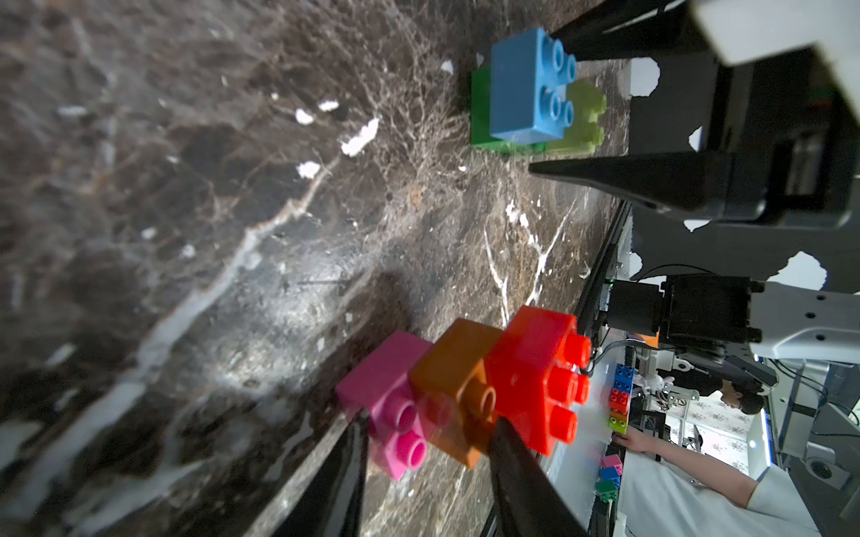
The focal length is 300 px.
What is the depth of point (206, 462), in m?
0.074
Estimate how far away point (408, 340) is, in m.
0.112
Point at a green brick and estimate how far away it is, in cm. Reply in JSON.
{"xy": [479, 77], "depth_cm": 14.1}
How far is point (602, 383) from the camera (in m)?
0.539
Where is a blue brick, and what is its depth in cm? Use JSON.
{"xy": [533, 71], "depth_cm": 10.9}
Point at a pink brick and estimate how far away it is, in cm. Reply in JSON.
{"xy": [374, 388], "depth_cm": 9.5}
